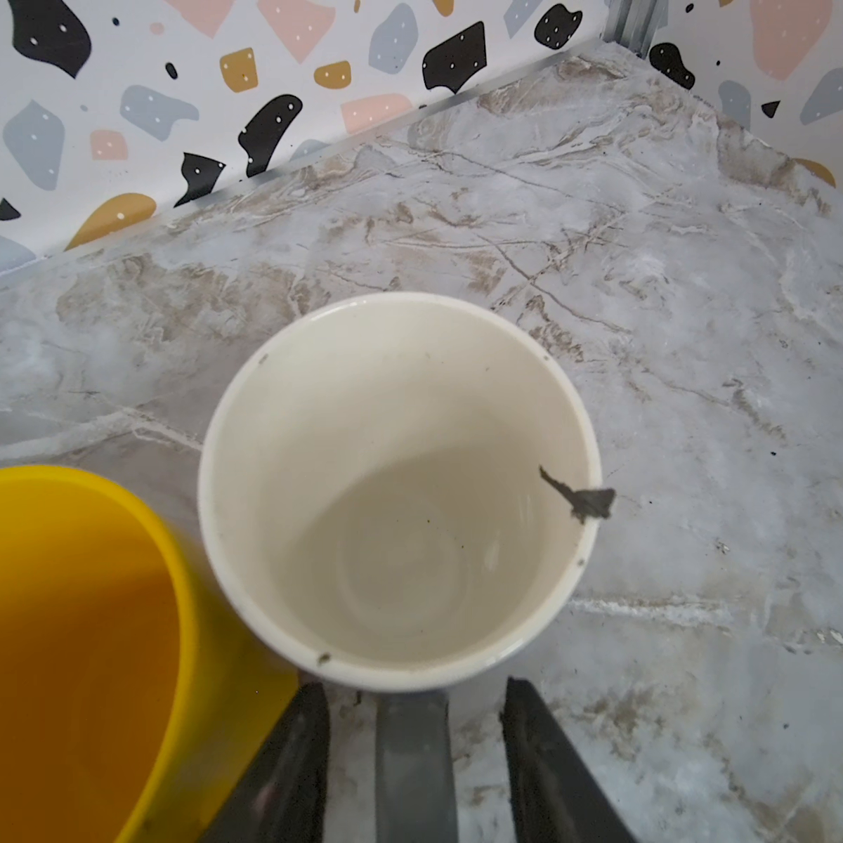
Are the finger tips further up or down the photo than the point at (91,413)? Down.
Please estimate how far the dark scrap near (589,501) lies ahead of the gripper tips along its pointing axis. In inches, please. 0.5 inches.
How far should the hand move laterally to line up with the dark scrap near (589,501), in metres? 0.033 metres right.
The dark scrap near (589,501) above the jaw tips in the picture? Yes.
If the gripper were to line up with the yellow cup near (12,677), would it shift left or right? Left.
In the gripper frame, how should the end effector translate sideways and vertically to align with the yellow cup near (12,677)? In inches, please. 4.2 inches left, 0.8 inches down.
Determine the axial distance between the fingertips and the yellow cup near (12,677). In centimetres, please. 2.6 centimetres.
